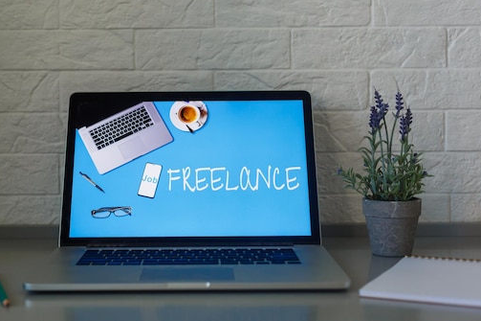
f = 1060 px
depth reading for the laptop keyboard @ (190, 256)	1.37 m.
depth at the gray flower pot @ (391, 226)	1.39 m.
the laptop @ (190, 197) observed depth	1.47 m.
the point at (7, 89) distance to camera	1.57 m.
